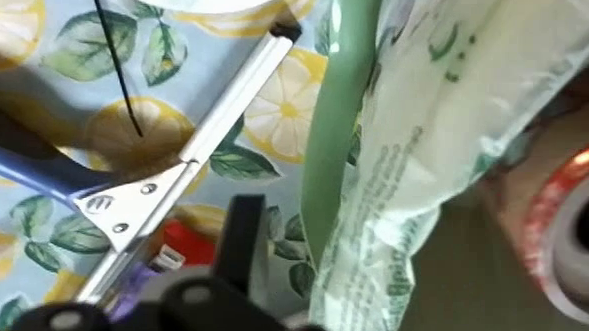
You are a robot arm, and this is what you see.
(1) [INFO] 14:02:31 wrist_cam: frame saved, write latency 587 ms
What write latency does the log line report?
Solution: 587 ms
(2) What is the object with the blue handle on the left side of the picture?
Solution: It looks like a squeegee with a blue handle and a long, pale metal bar.
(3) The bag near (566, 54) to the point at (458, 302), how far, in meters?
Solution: About 0.165 meters.
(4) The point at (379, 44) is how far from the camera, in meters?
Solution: About 0.308 meters.
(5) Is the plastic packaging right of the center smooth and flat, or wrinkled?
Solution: The plastic packaging is wrinkled.
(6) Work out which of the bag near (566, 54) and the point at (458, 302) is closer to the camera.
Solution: The bag near (566, 54).
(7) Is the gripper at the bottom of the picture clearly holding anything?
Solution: No, the dark gripper doesn't clearly appear to be holding anything.
